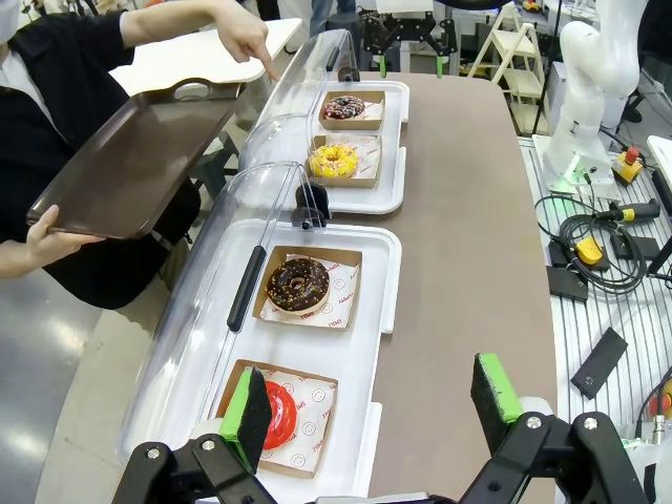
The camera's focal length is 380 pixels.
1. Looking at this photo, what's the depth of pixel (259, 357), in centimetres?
51.2
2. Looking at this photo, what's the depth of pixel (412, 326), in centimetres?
53.2
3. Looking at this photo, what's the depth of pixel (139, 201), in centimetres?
42.6
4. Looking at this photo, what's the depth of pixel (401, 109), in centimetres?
81.0
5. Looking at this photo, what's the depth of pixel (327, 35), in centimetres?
74.0
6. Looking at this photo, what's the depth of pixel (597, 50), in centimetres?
55.7
